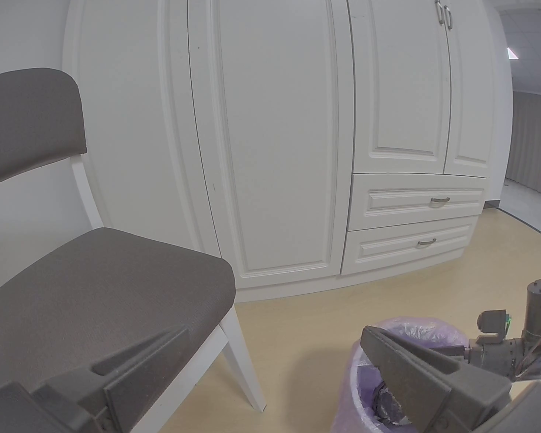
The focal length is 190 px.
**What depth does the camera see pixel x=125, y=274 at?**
It's roughly 6.6 inches from the lens.

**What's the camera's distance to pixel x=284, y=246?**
The depth is 22.9 inches.

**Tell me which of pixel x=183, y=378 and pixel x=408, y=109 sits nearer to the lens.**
Pixel x=183, y=378 is nearer.

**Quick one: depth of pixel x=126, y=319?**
It's about 4.4 inches away.

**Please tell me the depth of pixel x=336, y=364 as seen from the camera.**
That's 16.5 inches.

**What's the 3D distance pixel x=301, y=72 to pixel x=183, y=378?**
Close to 22.9 inches.

